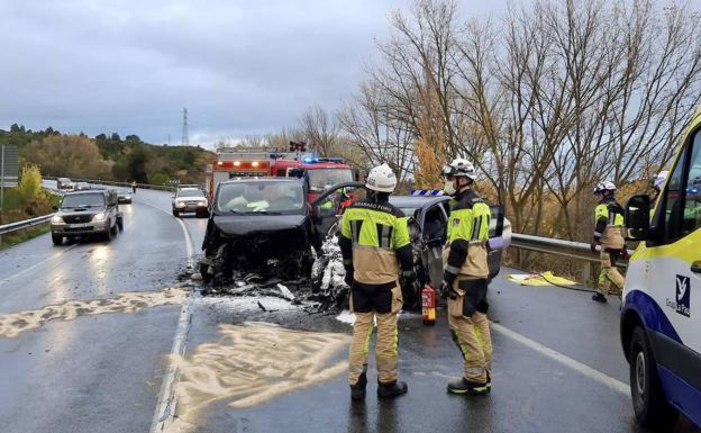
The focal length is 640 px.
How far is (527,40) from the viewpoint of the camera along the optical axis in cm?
2128

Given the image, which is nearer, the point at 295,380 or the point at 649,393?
the point at 649,393

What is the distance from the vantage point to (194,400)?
16.8 ft

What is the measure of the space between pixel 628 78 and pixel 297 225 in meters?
14.2

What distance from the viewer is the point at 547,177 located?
2272 cm

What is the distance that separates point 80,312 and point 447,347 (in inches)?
207

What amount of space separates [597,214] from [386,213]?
5384 millimetres

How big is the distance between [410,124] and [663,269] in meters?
24.8

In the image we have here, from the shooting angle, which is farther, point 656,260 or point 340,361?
point 340,361

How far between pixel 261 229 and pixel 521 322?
14.3 ft

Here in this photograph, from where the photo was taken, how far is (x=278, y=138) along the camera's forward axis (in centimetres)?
7738

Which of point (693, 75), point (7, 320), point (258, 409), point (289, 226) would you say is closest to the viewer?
point (258, 409)

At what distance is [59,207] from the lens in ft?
69.0

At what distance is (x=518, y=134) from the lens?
2280 cm

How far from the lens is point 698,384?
338cm

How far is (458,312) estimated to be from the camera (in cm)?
516

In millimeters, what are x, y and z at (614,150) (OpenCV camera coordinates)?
(8750, -2167, 21141)

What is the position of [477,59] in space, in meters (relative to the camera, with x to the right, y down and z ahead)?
(4.67, -5.77, 23.56)

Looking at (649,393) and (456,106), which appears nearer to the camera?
(649,393)

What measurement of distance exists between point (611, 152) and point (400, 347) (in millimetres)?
16850

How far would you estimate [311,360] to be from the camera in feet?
20.7

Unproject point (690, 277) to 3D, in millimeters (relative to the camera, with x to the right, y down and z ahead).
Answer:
(1866, 334, 3504)

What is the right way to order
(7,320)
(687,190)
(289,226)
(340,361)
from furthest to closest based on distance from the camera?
(289,226), (7,320), (340,361), (687,190)
